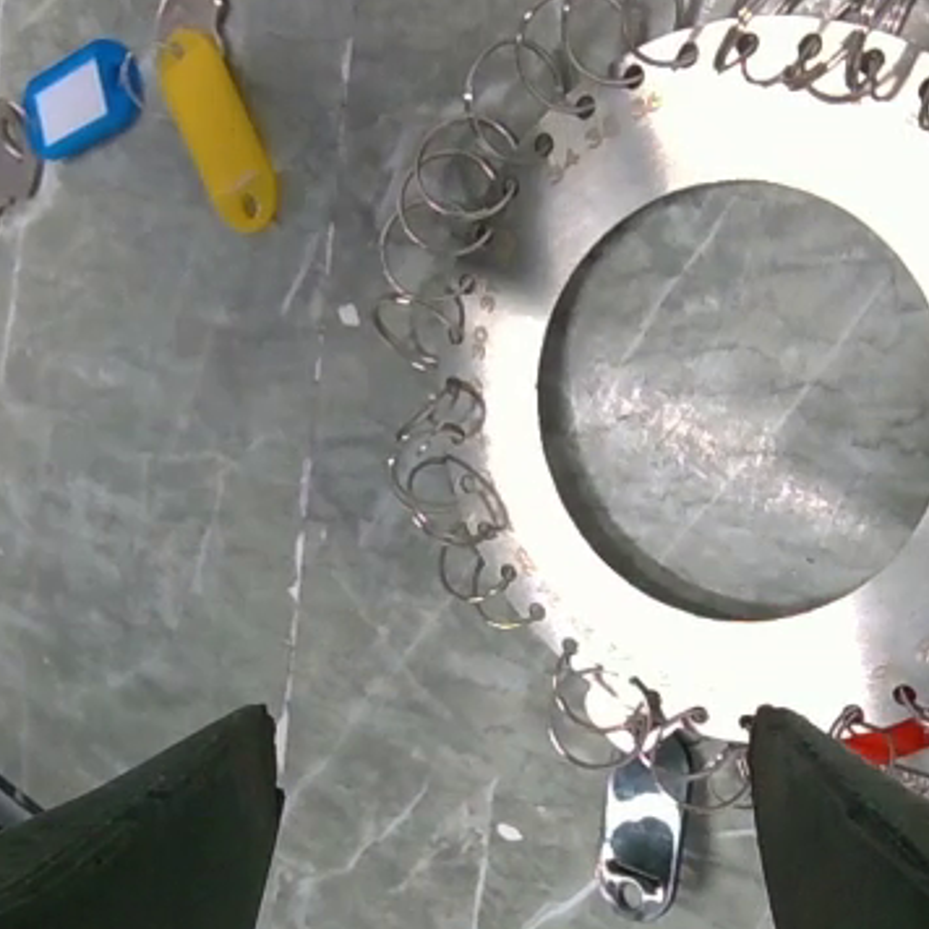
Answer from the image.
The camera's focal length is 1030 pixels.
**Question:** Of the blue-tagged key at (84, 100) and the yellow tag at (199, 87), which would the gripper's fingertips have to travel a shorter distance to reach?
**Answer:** the yellow tag

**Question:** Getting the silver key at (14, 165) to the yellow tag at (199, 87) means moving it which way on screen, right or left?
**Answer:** right

